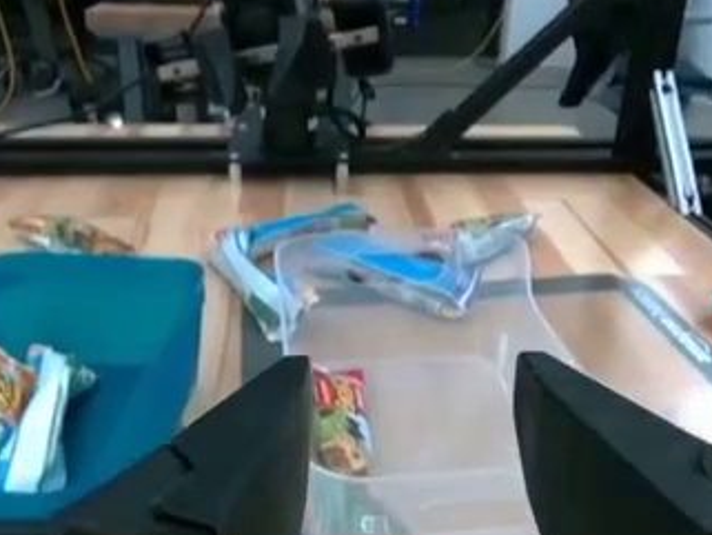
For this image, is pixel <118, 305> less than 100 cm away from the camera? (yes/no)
yes
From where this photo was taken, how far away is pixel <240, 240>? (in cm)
53.8 cm
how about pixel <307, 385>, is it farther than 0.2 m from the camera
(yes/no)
no
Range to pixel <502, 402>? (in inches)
16.0 in
